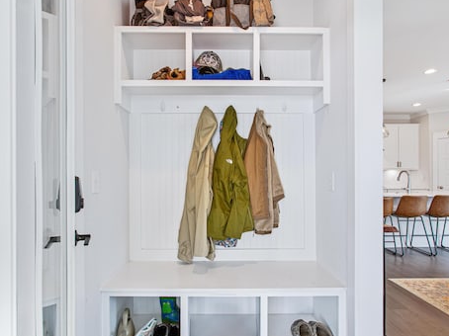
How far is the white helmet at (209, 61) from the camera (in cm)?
201.8
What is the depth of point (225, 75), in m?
1.94
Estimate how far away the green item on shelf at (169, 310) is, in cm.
200.8
